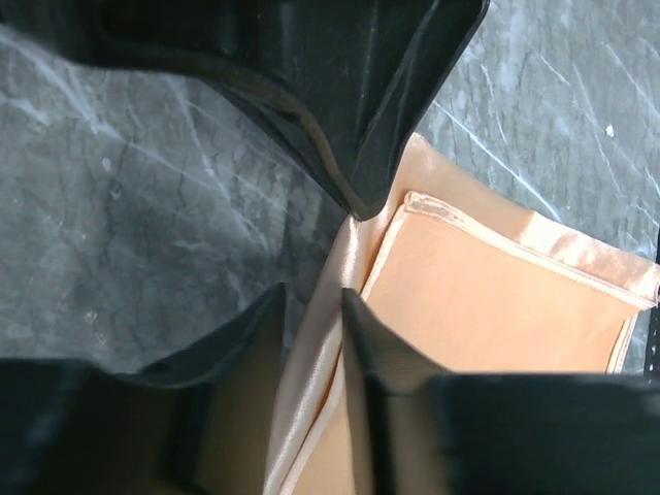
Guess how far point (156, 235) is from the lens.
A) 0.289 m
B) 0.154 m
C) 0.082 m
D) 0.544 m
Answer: B
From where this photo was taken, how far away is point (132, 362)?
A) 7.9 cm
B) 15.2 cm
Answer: B
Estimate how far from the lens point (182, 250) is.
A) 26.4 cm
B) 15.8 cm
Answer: B
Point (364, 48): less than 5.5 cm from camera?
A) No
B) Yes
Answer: A
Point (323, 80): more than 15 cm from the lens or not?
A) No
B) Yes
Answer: A
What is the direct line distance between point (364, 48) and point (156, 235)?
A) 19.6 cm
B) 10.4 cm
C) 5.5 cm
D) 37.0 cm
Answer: B
